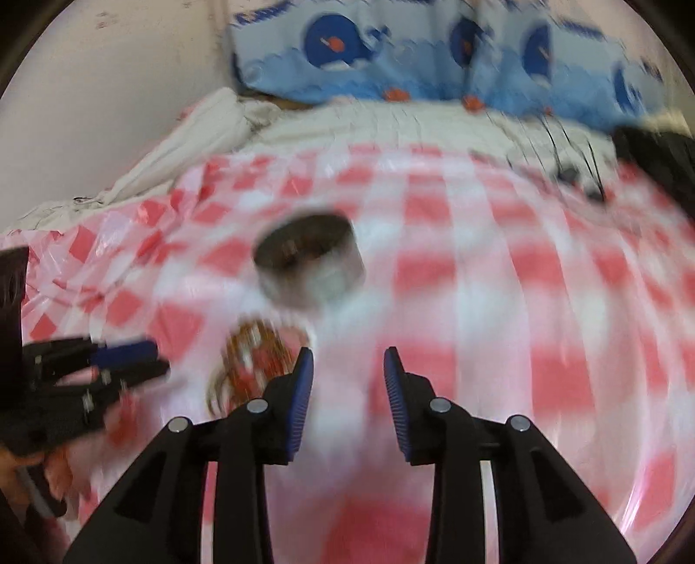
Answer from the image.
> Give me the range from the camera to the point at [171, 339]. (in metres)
0.210 m.
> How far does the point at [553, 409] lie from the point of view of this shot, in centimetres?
12.4 cm.
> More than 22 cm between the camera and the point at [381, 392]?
No.
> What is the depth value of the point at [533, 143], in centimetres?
45.3 cm.
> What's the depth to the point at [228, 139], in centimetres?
59.1 cm.
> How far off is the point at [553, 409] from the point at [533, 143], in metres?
0.624 m.
